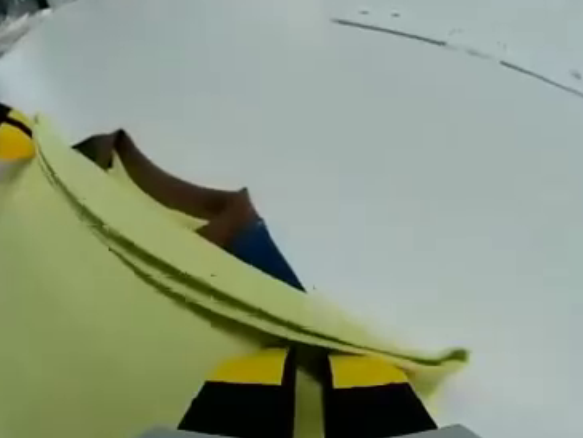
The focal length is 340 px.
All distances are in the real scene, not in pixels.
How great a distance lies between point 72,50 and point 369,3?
1.625ft

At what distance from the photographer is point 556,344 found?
0.105 meters

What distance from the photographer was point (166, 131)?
0.762 feet

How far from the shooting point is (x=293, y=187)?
180mm

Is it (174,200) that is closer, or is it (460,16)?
(174,200)

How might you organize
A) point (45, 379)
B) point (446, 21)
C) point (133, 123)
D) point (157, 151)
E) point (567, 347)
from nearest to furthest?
point (567, 347) < point (45, 379) < point (157, 151) < point (133, 123) < point (446, 21)

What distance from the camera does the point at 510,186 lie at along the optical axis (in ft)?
0.514

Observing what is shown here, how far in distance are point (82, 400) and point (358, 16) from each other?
15.54 inches

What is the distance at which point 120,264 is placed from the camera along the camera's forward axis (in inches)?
6.35

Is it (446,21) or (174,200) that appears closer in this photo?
(174,200)

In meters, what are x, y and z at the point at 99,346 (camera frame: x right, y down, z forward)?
(-0.091, 0.061, 0.134)

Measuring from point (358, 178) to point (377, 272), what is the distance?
0.184ft

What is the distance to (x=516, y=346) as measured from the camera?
11.0 cm

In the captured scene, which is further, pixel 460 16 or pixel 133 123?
pixel 460 16

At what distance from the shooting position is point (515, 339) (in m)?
0.112

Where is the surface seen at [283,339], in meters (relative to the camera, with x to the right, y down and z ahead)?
(-0.003, 0.047, 0.125)

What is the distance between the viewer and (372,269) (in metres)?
0.144

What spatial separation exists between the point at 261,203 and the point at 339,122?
76 millimetres

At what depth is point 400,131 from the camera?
19.4 centimetres

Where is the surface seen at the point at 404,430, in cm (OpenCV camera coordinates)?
(2.6, 5.0, 6.5)

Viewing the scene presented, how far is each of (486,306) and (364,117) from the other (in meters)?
0.137

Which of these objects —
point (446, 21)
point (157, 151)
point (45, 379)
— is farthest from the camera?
point (446, 21)

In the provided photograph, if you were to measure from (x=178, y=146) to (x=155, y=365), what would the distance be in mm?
146
